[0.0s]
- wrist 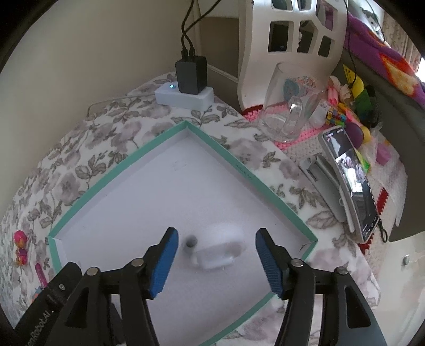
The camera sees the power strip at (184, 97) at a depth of 26.5 cm.
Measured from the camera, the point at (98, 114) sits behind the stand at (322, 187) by 10.5 cm.
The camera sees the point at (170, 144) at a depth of 23.3 cm.
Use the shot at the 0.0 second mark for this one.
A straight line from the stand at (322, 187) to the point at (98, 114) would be 50.3 cm long.
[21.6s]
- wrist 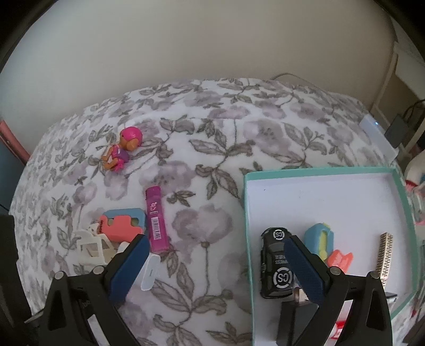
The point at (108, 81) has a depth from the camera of 35.0 cm.
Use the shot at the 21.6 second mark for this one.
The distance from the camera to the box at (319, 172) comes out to 17.1 cm.
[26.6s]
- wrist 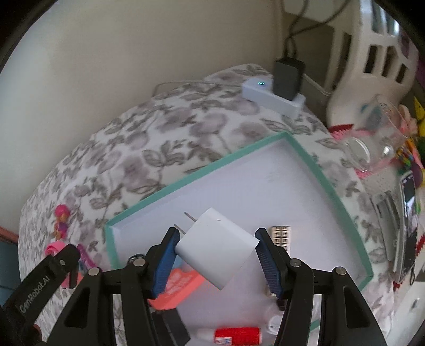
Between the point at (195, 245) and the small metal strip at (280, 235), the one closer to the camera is the point at (195, 245).
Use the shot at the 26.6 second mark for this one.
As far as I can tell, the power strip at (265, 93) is 24.2 cm from the camera.
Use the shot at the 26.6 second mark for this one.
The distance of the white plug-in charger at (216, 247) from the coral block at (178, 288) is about 9.2 cm.
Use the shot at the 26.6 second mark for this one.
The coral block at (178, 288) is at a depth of 14.4 cm.
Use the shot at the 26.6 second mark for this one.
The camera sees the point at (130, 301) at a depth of 4.8 cm.
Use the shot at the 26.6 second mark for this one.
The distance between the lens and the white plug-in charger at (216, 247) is 9.7 cm.
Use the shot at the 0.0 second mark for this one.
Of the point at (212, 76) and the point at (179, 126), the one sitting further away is the point at (212, 76).
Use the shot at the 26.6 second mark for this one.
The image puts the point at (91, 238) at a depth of 22.8 cm.
